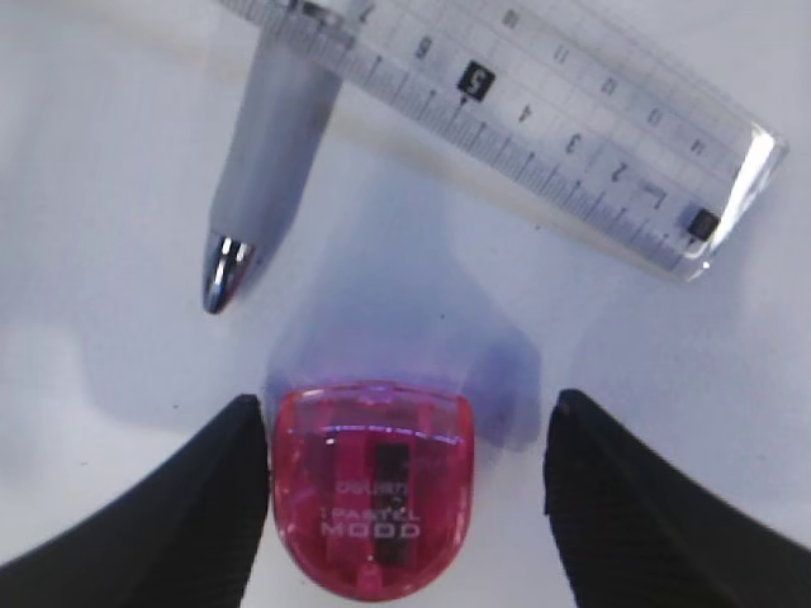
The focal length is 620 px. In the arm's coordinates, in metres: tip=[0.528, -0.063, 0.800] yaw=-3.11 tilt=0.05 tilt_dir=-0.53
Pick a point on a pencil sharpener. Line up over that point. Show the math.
Pencil sharpener: at (373, 456)
Where the gripper would land: (402, 410)
Error right in the picture ≈ -0.005 m
Error up in the picture ≈ -0.002 m
Picture right, in the arm's axes = (cos(yaw), sin(yaw)) = (cos(-3.11), sin(-3.11)) = (-1.000, -0.032)
Picture up, in the arm's axes = (-sin(yaw), cos(yaw)) = (0.032, -1.000)
Move = error right × picture right + error up × picture up = -0.005 × (-1.000, -0.032) + (-0.002) × (0.032, -1.000) = (0.005, 0.002) m
Goal = tip + move = (0.528, -0.063) + (0.005, 0.002) = (0.533, -0.061) m
Distance to move = √(0.005² + 0.002²) = 0.005 m
Lined up already (within 0.02 m)? 0.005 < 0.02, so yes
